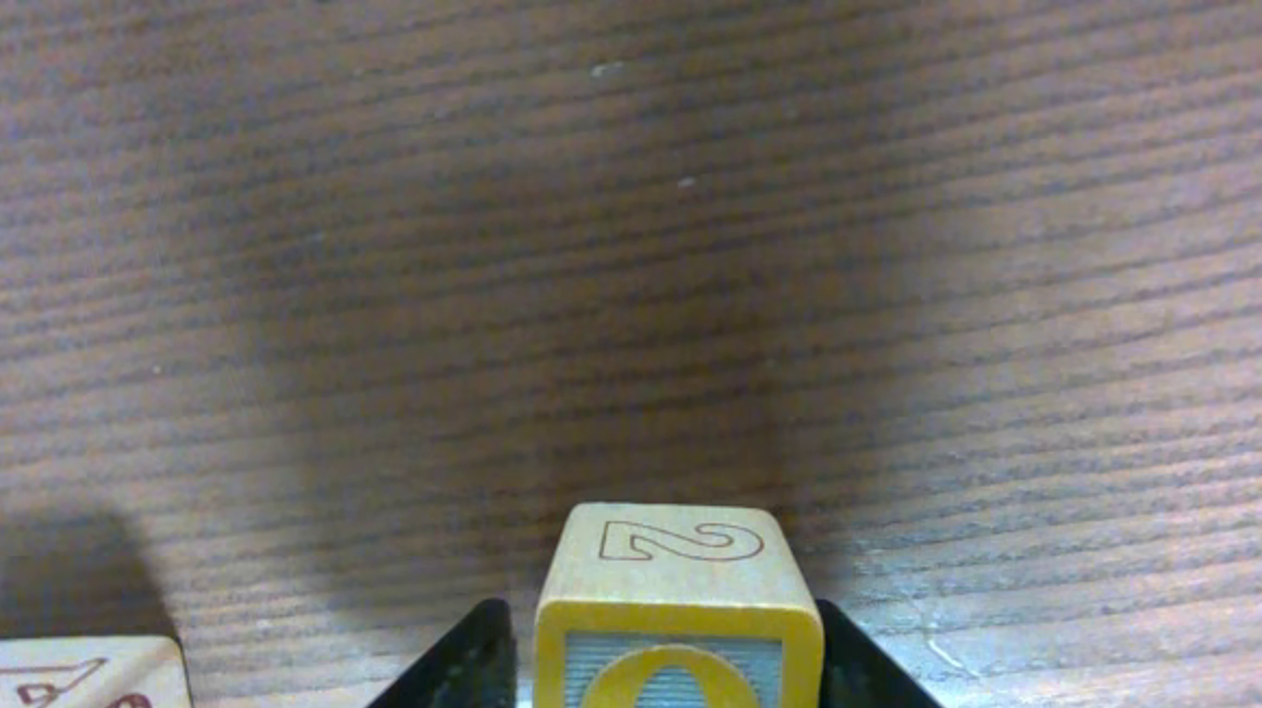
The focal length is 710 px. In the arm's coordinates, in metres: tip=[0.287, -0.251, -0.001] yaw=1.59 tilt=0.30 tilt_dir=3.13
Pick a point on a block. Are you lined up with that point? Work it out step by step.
Block: at (678, 620)
Where the gripper would land: (640, 641)
Error right in the picture ≈ 0.004 m
Error up in the picture ≈ 0.013 m
Picture right, in the arm's axes = (cos(yaw), sin(yaw)) = (cos(1.59), sin(1.59)) = (-0.019, 1.000)
Picture up, in the arm's axes = (-sin(yaw), cos(yaw)) = (-1.000, -0.019)
Move = error right × picture right + error up × picture up = 0.004 × (-0.019, 1.000) + 0.013 × (-1.000, -0.019) = (-0.013, 0.004) m
New position = tip + move = (0.287, -0.251) + (-0.013, 0.004) = (0.274, -0.247) m
Distance to move = √((-0.013)² + 0.004²) = 0.014 m
Lined up (within 0.02 m)? 0.014 < 0.02, so yes
